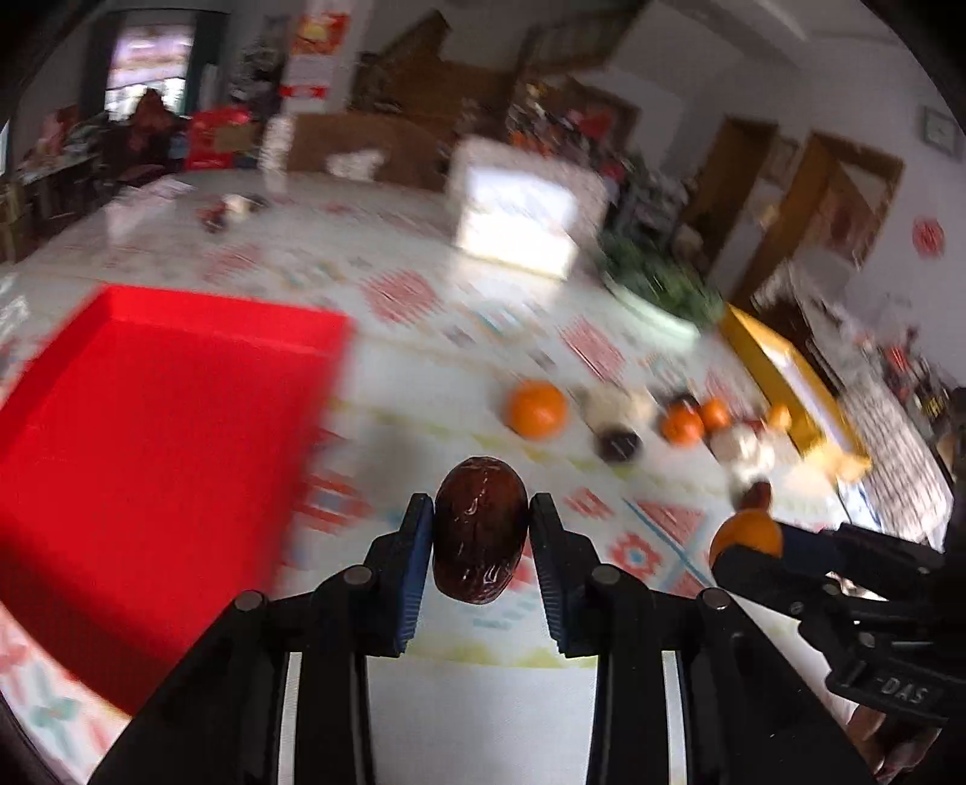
Comparing closeness to the camera, which of these claims is accurate: the dark reddish fruit at (x=481, y=500) is nearer or the orange at (x=535, y=404) is nearer? Return JSON.
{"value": "the dark reddish fruit is nearer"}
With equal real widths, which would appear narrower in the image: the dark reddish fruit at (x=481, y=500) or the orange at (x=535, y=404)? Return JSON.
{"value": "the orange"}
